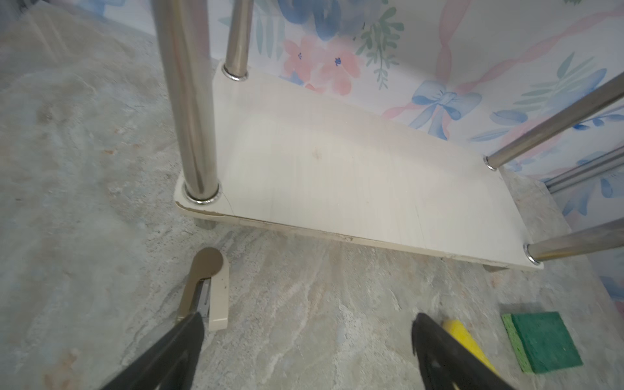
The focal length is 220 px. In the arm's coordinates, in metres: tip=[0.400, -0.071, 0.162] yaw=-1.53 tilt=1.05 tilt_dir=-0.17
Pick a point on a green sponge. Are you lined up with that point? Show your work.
Green sponge: pixel (540, 339)
Where the gripper would land if lowered vertically: (253, 336)
Gap right in the picture ~ 0.424 m
Gap up in the picture ~ -0.005 m
Picture right, in the arm's axes = (cos(yaw), sin(yaw)) = (cos(-1.53), sin(-1.53)) = (0.041, -0.999)
Picture up, in the arm's axes = (-sin(yaw), cos(yaw)) = (0.999, 0.041)
Move = gap right * picture right + gap up * picture up = 0.424 * (0.041, -0.999) + (-0.005) * (0.999, 0.041) = (0.012, -0.424) m
Goal = tip + move = (0.400, -0.071) + (0.012, -0.424) = (0.412, -0.495) m
Distance to move = sqrt(0.012**2 + (-0.424)**2) = 0.424 m
Lined up (within 0.02 m)? 0.424 >= 0.02, so no
